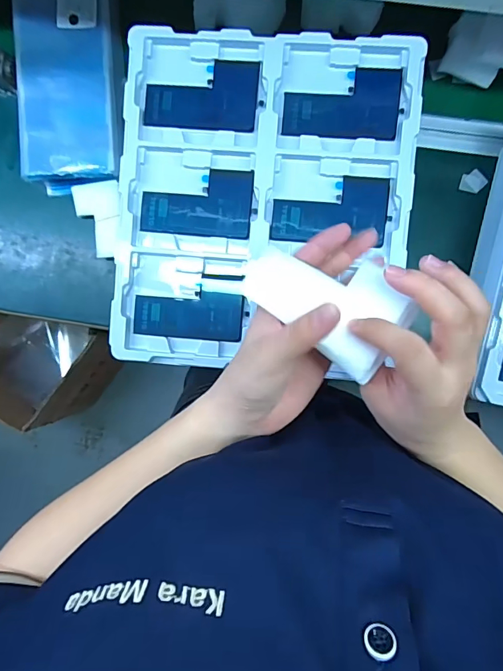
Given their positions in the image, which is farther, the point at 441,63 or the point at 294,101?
the point at 441,63

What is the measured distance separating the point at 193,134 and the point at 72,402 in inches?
34.70

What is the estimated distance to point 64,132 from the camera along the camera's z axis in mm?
530

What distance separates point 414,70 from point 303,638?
44.8 cm

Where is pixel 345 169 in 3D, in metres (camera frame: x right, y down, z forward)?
(0.090, -0.159, 0.401)

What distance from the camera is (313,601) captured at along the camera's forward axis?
16.8cm

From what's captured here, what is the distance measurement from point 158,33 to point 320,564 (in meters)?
0.459

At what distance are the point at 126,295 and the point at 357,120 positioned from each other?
0.280m

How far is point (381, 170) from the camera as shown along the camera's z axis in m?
0.399

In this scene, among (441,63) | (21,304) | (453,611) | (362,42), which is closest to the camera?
(453,611)

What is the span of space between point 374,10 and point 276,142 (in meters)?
0.270

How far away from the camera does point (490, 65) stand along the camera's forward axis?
48.3cm

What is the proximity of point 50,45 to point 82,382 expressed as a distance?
75.5 cm

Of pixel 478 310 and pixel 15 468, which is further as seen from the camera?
pixel 15 468

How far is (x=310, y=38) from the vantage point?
1.293ft

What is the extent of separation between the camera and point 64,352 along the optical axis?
1173 millimetres

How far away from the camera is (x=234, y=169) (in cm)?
40.8

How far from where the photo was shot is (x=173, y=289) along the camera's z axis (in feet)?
1.374

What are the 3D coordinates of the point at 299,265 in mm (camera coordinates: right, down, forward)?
(31, -46, 275)

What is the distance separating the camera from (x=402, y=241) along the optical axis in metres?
0.399

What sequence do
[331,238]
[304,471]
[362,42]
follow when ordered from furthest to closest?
[362,42] > [331,238] > [304,471]

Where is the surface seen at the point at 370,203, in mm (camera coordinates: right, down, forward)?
(114, -127, 402)

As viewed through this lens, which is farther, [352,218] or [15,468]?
[15,468]
